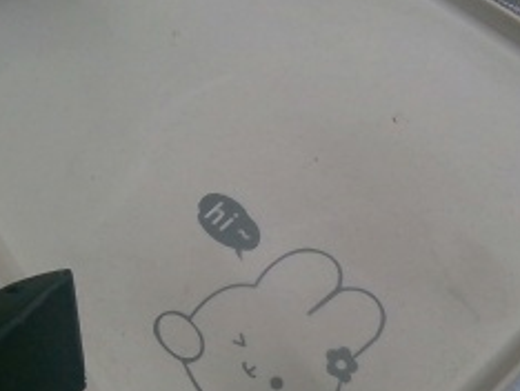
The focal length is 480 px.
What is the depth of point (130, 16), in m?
0.260
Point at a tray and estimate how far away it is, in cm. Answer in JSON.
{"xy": [323, 174], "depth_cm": 21.0}
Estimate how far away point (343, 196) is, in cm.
20.4
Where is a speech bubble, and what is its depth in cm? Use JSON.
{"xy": [227, 223], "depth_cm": 19.8}
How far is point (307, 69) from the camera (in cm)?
24.0
